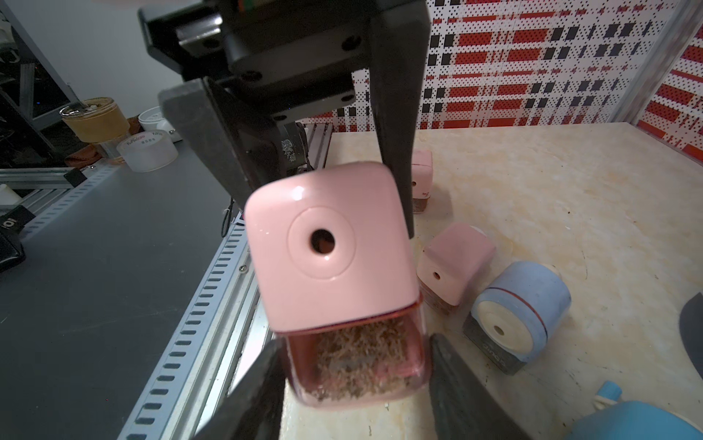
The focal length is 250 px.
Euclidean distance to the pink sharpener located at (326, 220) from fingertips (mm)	54
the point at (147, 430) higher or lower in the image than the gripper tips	lower
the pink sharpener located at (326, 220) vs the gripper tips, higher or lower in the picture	higher
